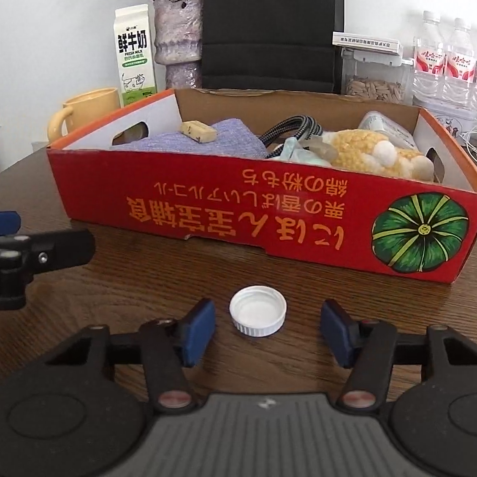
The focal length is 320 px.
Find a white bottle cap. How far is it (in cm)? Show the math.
Position in the image: (257, 308)
Opposite edges: (229, 311), (285, 311)
Size in pixels = 285 - 229 = 56 px
Actual size: about 3.0 cm
Distance = focal length * actual size / size in pixels = 320 * 3.0 / 56 = 17.1 cm
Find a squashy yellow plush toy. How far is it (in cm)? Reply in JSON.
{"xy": [362, 150], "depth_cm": 20.4}
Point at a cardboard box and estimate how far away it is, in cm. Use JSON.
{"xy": [418, 230], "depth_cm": 16.8}
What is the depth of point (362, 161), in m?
0.20
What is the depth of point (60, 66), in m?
0.76
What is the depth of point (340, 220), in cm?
17.9
